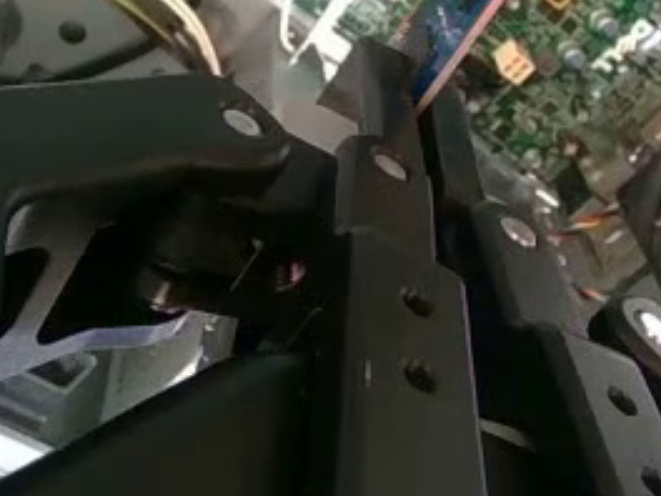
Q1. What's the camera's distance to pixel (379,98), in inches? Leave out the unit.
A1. 5.3

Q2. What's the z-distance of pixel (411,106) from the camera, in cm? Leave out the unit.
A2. 14.0

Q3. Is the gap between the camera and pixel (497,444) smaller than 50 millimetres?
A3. no

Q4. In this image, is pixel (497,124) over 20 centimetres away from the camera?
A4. yes

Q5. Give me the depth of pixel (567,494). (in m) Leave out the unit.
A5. 0.085

